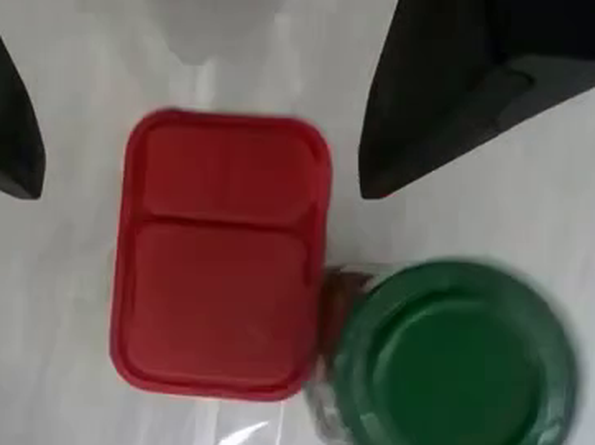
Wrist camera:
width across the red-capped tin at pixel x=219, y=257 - 4.7 cm
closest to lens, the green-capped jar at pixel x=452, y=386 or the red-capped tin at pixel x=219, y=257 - the green-capped jar
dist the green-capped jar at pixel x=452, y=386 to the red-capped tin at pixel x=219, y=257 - 5.5 cm
